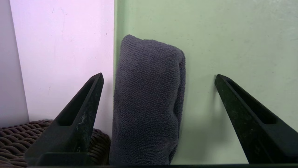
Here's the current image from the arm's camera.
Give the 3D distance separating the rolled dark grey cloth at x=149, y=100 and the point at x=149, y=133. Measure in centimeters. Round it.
2 centimetres
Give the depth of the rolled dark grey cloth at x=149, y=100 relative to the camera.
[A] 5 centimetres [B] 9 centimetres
B
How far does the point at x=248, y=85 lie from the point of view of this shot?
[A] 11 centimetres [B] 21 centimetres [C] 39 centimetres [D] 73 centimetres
A
